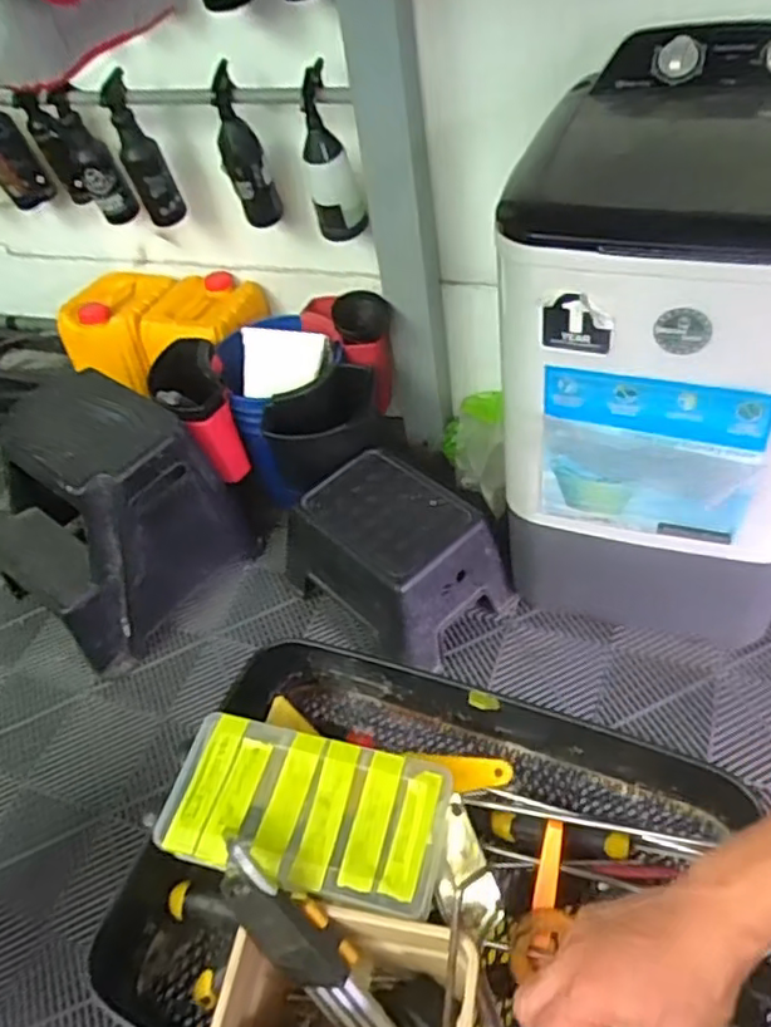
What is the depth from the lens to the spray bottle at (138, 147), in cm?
157.0
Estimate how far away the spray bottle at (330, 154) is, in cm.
143.1
